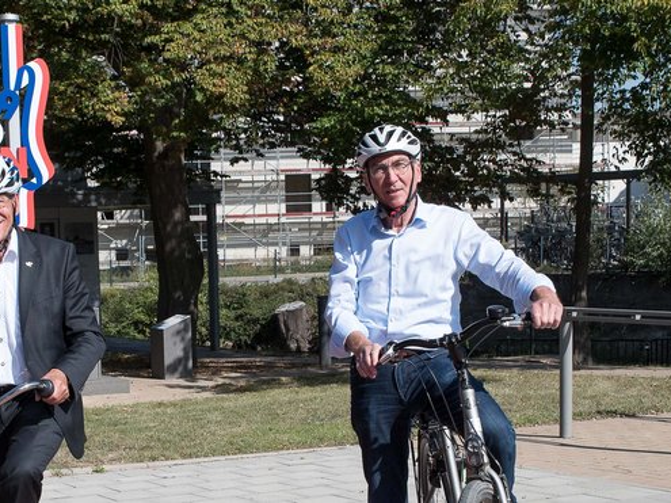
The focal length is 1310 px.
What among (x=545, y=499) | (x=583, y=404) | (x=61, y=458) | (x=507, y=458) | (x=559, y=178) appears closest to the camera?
(x=507, y=458)

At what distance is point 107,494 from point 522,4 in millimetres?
12261

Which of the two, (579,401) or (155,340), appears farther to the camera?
(155,340)

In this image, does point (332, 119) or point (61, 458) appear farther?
point (332, 119)

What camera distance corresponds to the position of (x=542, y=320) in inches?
167

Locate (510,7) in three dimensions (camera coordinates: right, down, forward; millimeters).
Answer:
(2250, -3168, 17324)

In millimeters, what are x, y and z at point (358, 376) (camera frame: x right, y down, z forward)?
(81, 449, 4740)

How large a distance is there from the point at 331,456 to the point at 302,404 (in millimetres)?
4365

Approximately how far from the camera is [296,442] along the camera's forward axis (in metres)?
10.4

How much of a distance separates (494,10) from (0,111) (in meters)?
6.77

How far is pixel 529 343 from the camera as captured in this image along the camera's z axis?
86.6 feet

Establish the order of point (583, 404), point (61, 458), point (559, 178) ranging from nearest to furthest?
point (61, 458) < point (583, 404) < point (559, 178)

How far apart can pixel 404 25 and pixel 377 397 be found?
14.8m

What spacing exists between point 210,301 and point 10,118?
11.6 m

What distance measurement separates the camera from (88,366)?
4.57 m

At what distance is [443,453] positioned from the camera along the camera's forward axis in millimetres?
4445

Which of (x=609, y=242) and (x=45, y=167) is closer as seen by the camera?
(x=45, y=167)

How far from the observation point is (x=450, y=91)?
18061 mm

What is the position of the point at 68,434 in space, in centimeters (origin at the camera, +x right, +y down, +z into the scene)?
(-95, 65, 459)

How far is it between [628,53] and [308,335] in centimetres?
1369

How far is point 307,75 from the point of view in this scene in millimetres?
17712

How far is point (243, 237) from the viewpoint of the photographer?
192 ft

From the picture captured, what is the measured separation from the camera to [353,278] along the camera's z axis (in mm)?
4761
